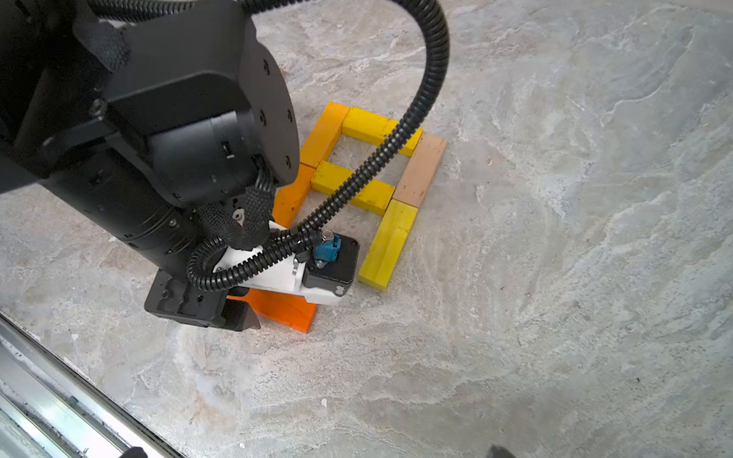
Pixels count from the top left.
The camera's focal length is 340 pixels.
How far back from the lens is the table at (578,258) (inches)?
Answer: 14.6 inches
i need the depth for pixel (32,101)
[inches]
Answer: 4.7 inches
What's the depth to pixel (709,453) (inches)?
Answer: 11.9 inches
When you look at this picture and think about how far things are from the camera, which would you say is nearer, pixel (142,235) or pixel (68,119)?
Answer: pixel (68,119)
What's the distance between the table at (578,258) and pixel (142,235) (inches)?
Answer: 15.1 inches
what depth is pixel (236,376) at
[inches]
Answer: 11.9 inches
